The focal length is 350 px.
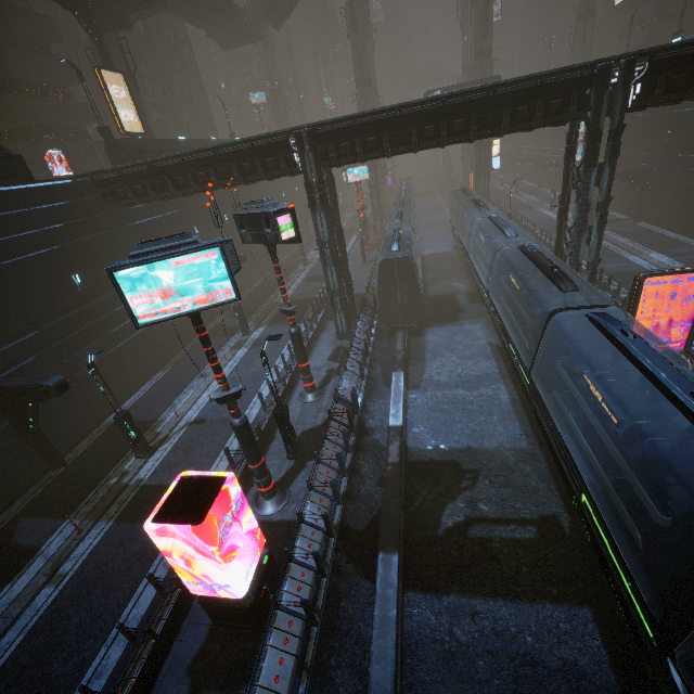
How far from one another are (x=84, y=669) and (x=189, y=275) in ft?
35.5

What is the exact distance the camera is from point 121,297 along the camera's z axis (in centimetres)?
805

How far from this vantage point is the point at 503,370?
62.7 feet

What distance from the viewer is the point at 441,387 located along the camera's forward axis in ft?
61.4

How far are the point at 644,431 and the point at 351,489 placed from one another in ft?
29.8

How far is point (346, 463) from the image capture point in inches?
543

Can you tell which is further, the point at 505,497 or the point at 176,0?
the point at 176,0

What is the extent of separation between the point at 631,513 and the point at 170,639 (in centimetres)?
1230

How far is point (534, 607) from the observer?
31.6 feet

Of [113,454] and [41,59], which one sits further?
[41,59]

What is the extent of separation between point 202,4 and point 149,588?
163 feet

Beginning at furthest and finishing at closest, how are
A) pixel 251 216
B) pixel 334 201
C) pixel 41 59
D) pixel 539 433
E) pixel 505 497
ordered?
pixel 41 59 > pixel 334 201 > pixel 539 433 > pixel 251 216 > pixel 505 497

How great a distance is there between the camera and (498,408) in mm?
16625

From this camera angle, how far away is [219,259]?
27.8 feet

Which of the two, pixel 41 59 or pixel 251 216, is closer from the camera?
pixel 251 216

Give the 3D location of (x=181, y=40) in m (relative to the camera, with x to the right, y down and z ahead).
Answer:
(-20.85, -38.62, 43.75)

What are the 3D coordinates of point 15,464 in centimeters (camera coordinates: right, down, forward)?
(-1469, 522, 1538)

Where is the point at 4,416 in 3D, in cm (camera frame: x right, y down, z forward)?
(-1472, 301, 1493)

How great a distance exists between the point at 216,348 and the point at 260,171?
1276 cm

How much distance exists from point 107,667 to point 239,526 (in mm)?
4501

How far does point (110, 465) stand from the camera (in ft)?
53.0

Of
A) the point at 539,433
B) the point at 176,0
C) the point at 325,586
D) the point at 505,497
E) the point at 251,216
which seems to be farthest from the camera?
the point at 176,0

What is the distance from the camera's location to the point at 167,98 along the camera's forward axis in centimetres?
4188
